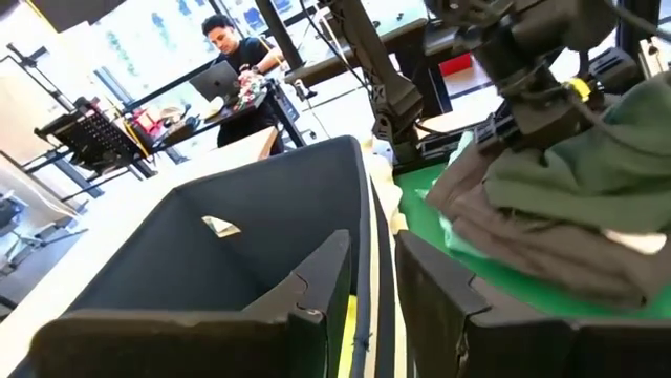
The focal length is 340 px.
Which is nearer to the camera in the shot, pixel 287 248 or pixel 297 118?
pixel 287 248

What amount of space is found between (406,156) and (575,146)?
348 mm

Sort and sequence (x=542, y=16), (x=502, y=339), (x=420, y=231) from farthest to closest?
(x=420, y=231) > (x=542, y=16) > (x=502, y=339)

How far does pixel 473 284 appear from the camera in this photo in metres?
0.071

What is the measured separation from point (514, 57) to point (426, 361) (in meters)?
0.383

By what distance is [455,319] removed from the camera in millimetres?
64

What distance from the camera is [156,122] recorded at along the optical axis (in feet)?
8.689

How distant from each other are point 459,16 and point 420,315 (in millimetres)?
376

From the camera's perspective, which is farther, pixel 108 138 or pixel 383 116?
pixel 108 138

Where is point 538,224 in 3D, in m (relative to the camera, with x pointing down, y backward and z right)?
(0.033, -0.348, 0.206)

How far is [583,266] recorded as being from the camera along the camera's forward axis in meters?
0.329

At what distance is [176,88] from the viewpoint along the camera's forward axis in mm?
2962

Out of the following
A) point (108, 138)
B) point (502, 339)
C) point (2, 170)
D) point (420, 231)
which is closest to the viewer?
point (502, 339)

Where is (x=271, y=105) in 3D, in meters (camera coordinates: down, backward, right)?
(-0.597, -2.333, -0.462)

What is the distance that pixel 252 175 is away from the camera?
34.8 cm

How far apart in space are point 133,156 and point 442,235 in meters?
2.432

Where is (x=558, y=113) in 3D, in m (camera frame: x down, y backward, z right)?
(-0.081, -0.347, 0.227)

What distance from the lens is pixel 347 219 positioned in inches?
13.59

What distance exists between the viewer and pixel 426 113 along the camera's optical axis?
111.9 cm

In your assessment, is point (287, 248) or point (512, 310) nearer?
point (512, 310)

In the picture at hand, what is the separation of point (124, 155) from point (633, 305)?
104.70 inches

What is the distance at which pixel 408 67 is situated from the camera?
1010 millimetres

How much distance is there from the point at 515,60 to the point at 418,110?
9.60 inches
